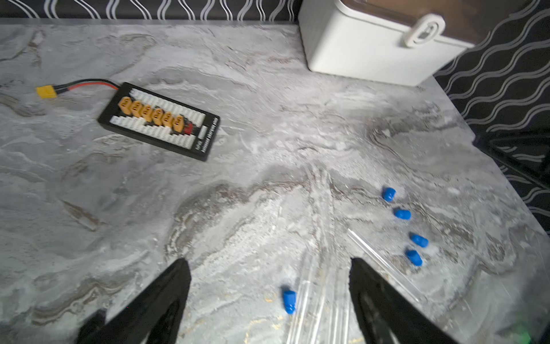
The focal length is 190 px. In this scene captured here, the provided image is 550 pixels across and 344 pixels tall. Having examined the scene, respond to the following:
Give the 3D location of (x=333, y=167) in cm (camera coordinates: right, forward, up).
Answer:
(11.1, 34.5, -0.8)

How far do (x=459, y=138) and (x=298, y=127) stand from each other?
43.5cm

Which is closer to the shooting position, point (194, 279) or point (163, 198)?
point (194, 279)

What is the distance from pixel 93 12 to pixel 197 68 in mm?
192

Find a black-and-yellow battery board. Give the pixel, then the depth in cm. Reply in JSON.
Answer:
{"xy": [159, 121], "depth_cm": 26.5}

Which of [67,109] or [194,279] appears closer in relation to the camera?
[194,279]

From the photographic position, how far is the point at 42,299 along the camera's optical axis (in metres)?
0.191

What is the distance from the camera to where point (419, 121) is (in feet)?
1.521

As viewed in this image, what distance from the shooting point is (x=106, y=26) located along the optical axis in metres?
0.324

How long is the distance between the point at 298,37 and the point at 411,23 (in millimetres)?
226

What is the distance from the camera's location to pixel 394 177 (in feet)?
1.228

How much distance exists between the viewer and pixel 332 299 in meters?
0.264

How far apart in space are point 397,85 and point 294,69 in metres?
0.287

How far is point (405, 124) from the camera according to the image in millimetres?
443

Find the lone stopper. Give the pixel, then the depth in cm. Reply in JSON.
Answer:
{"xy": [288, 297], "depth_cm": 24.1}

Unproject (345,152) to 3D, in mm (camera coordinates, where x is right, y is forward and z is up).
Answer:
(139, 364, 17)

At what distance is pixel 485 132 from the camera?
20.75 inches

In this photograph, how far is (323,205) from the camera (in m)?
0.312

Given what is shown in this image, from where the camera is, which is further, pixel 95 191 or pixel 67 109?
pixel 67 109

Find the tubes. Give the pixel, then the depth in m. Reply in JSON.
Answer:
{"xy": [321, 297], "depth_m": 0.261}
